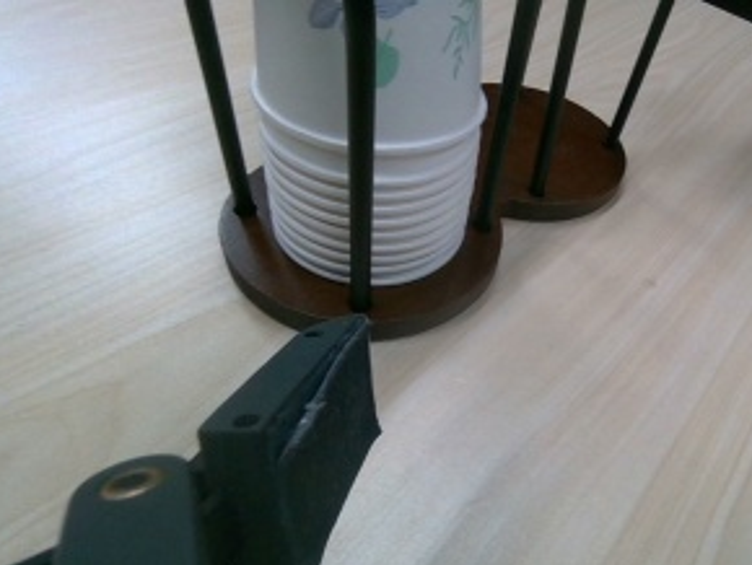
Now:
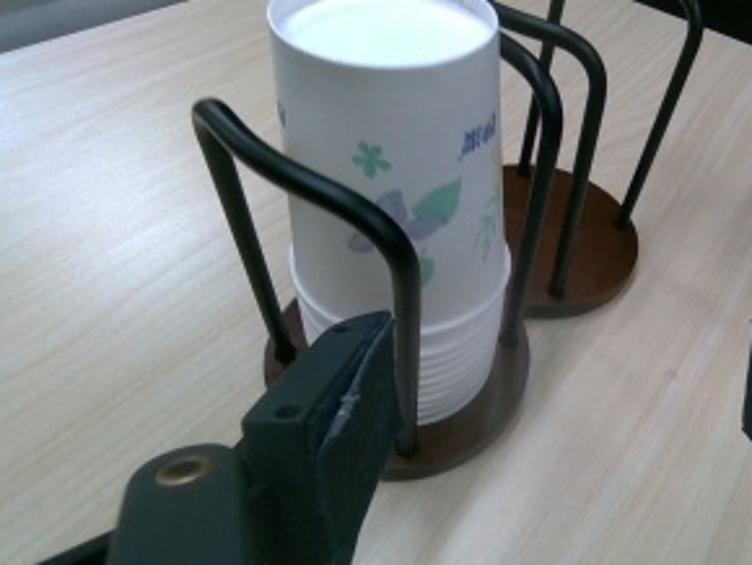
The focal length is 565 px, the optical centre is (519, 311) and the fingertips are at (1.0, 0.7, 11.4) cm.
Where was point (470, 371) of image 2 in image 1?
[435, 234]
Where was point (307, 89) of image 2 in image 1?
out of view
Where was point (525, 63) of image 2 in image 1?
out of view
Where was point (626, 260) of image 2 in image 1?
[611, 175]
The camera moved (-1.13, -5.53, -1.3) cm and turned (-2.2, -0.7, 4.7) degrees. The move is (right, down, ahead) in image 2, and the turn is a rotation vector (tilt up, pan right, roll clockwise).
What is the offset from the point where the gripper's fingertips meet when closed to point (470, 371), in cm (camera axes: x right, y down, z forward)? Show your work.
In image 1: (435, 234)
Lens distortion: small
Corrected for the turn = (435, 234) rotated by (2.2, 0.7, -4.7) degrees = (435, 219)
Shift in y = 219 - 371 = -152 px
Pixels from centre = 219 - 311 = -92 px
Depth = (focal length · move down - pixels from centre · move ahead) / shift = (565 · (-5.53) - (-92) · (-1.3)) / (-152) = (-3124.45 - 119.6) / (-152) = -3244.05 / (-152) = 21.3 cm
Right of the camera = (x - centre x) · depth / focal length = (470 - 519) · 21.3 / 565 = -1.8 cm
Down from the camera = (y - centre y) · depth / focal length = (371 - 311) · 21.3 / 565 = 2.3 cm
From the fingertips = (right, down, depth) - fingertips = (-1.8, 2.3, 21.3) - (1.0, 0.7, 11.4) = (-2.8, 1.6, 9.9) cm
If I closed now, would that point be between the fingertips? no
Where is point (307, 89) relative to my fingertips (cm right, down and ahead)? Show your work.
In image 1: out of view, so can't triangulate
Estimated depth ≈ 12.5 cm
Right of the camera = (x - centre x) · depth / focal length = (307 - 519) · 12.5 / 565 = -4.7 cm
Down from the camera = (y - centre y) · depth / focal length = (89 - 311) · 12.5 / 565 = -4.9 cm
From the fingertips = (right, down, depth) - fingertips = (-4.7, -4.9, 12.5) - (1.0, 0.7, 11.4) = (-5.7, -5.6, 1.1) cm
If I closed now, would that point be between the fingertips? no
